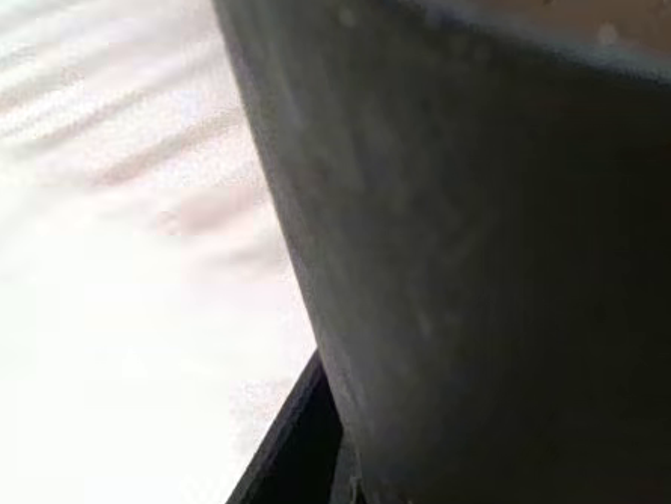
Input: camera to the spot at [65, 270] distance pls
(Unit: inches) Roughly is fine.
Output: 10 inches
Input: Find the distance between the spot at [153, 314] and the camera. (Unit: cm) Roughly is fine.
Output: 24 centimetres
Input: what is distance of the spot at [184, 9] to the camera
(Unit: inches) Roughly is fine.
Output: 13 inches
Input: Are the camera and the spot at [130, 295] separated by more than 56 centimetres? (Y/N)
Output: N
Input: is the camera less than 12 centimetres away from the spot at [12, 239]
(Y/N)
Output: N
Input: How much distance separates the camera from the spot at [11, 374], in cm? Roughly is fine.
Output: 23 centimetres
